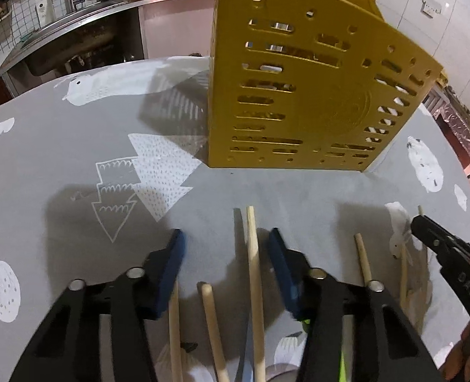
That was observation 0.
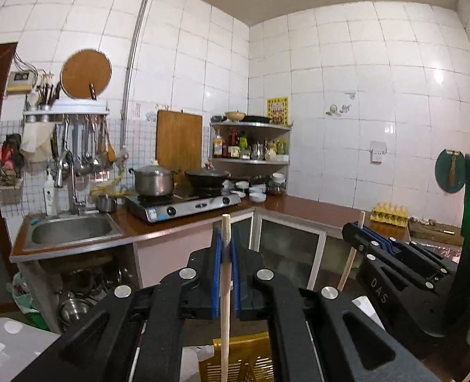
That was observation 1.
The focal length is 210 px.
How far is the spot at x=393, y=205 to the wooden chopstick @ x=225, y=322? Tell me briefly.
The distance is about 171.1cm.
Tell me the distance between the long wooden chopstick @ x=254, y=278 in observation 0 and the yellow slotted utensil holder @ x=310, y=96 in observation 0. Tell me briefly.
~10.5cm
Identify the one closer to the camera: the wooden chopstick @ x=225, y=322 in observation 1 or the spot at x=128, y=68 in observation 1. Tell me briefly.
Pretty sure it's the wooden chopstick @ x=225, y=322 in observation 1.
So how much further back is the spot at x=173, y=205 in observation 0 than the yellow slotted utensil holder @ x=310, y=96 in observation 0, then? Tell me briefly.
It's 3.3cm deeper.
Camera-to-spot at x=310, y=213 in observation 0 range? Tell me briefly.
Close to 14.6cm.
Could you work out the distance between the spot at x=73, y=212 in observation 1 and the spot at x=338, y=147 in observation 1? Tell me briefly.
It's about 203.7cm.
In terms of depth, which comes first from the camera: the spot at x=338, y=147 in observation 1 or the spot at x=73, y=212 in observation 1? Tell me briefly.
The closer one is the spot at x=73, y=212 in observation 1.
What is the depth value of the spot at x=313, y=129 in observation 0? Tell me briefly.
Its depth is about 12.4cm.
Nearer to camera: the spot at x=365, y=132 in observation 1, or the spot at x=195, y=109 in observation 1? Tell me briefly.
The spot at x=365, y=132 in observation 1, it seems.
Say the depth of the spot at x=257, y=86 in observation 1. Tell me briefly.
That's 205.1cm.
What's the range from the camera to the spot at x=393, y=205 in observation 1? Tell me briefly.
Approximately 128.5cm.
